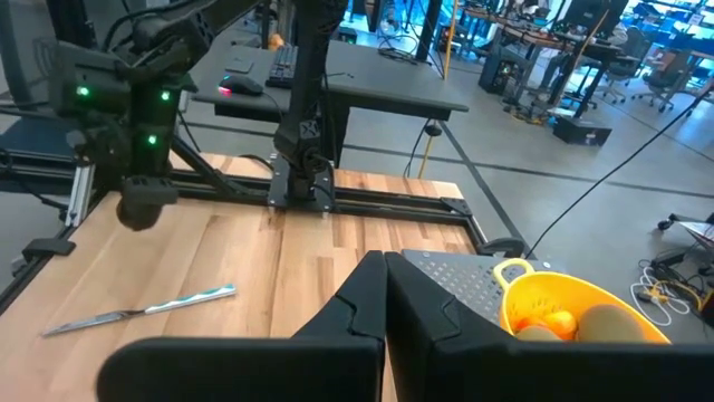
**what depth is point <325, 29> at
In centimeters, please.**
About 55.2 centimeters.

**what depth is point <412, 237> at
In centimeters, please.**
About 74.0 centimeters.

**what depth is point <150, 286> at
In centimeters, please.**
About 52.8 centimeters.

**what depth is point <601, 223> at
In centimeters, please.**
About 268.0 centimeters.

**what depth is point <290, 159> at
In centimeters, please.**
About 67.7 centimeters.

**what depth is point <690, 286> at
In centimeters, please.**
About 210.7 centimeters.

